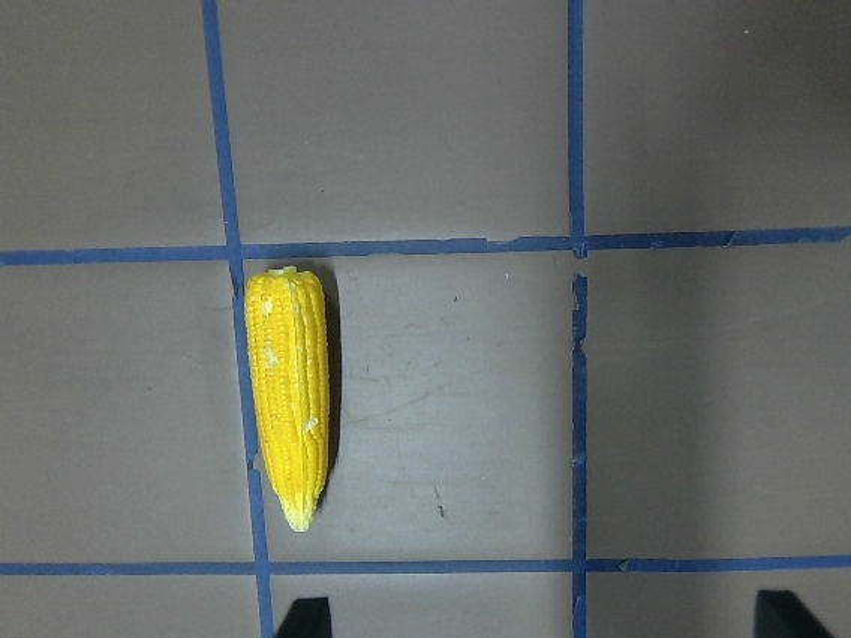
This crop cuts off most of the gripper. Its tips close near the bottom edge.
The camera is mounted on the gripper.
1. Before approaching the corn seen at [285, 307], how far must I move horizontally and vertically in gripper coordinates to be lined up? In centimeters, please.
left: 14.1, up: 6.0
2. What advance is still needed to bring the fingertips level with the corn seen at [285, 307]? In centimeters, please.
29.2
